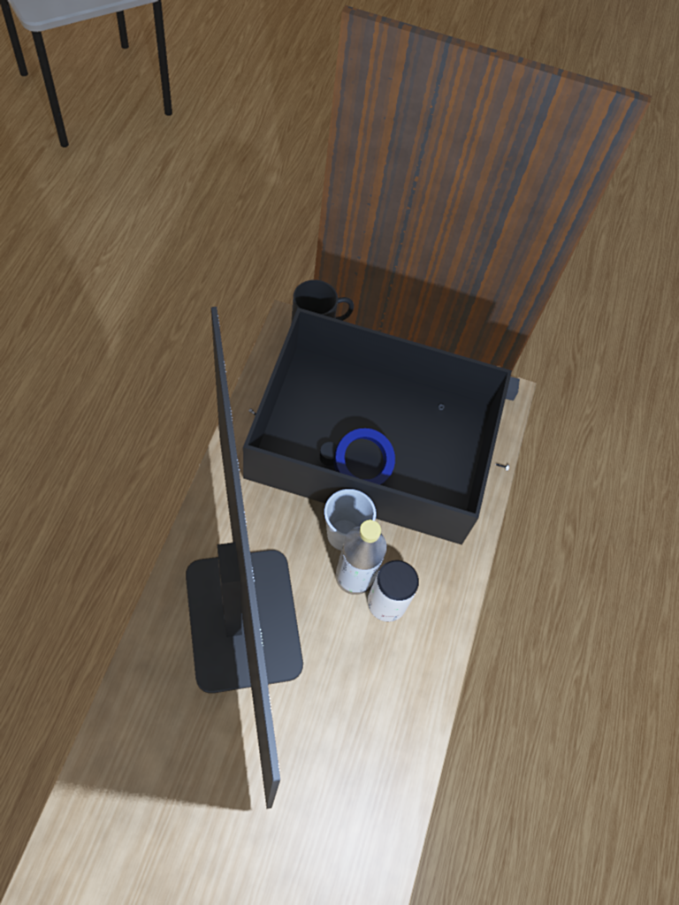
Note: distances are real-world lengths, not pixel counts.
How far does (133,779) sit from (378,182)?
1.259 metres

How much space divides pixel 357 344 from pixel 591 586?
3.700ft

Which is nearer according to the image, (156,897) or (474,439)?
(156,897)

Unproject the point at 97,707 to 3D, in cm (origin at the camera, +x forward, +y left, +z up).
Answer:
(126.7, 36.8, -38.9)

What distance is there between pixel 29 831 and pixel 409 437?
1.246m

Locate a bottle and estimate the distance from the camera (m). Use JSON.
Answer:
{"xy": [361, 558], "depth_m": 1.250}

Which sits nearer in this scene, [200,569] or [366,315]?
[200,569]

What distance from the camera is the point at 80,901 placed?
3.765ft

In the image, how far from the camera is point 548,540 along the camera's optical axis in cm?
231.1

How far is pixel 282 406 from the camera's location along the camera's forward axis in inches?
60.48

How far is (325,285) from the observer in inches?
61.25

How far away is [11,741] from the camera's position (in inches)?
76.48

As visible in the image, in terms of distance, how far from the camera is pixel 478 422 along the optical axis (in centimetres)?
156.1

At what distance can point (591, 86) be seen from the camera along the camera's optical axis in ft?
4.740

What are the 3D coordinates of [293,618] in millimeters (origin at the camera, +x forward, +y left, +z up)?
(1349, 74, -269)

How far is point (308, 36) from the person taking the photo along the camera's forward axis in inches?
125.43

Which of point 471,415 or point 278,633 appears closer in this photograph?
point 278,633

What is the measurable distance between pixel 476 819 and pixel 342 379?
112.2 centimetres
